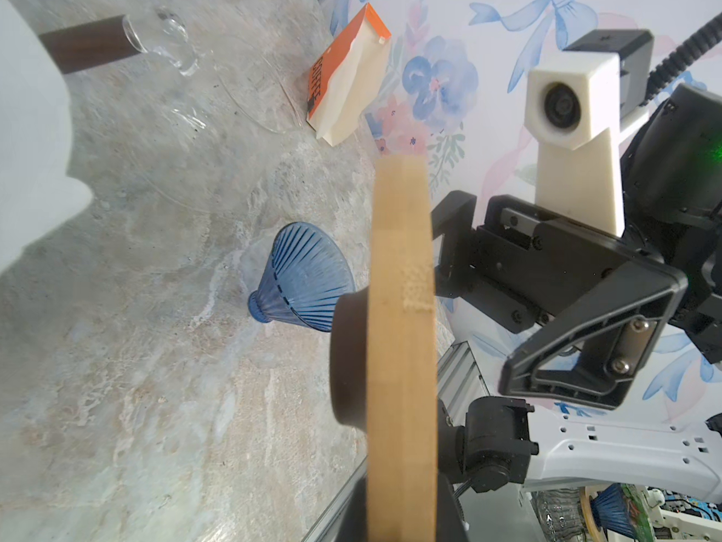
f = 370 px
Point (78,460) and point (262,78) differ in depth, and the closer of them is point (78,460).
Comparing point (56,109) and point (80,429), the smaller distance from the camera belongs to point (56,109).
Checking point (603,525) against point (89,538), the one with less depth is point (89,538).
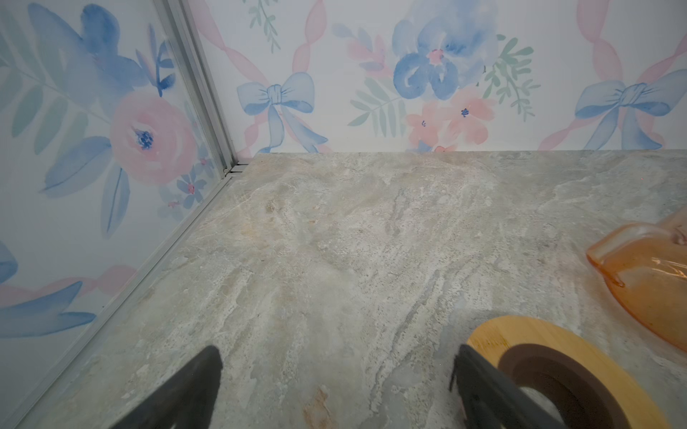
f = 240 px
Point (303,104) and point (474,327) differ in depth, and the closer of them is point (474,327).
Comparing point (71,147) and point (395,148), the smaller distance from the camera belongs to point (71,147).
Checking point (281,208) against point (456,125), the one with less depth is point (281,208).
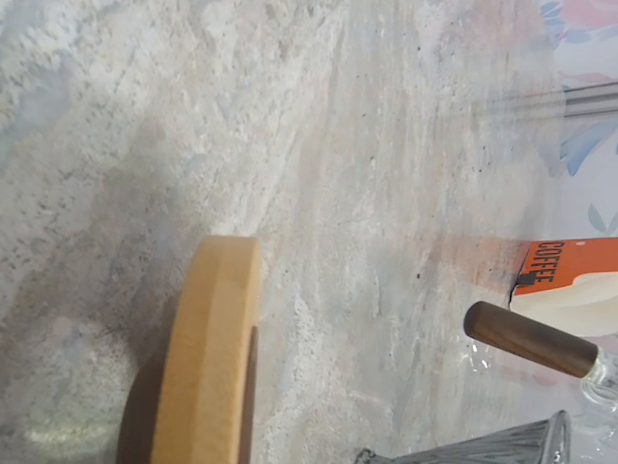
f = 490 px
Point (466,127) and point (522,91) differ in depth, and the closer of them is point (466,127).
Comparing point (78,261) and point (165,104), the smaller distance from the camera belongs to point (78,261).
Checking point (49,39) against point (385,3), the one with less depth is point (49,39).
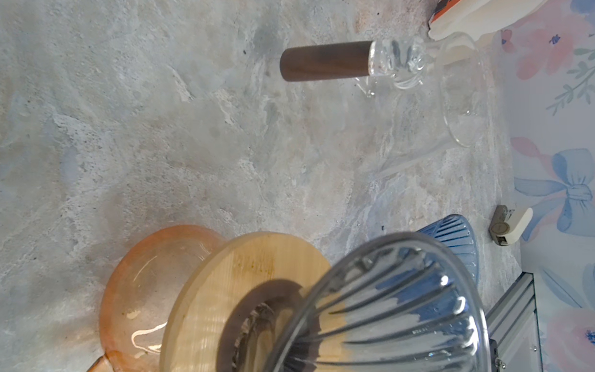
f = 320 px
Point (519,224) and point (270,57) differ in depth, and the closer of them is point (270,57).
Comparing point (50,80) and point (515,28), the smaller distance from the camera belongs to point (50,80).
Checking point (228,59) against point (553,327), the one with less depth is point (228,59).
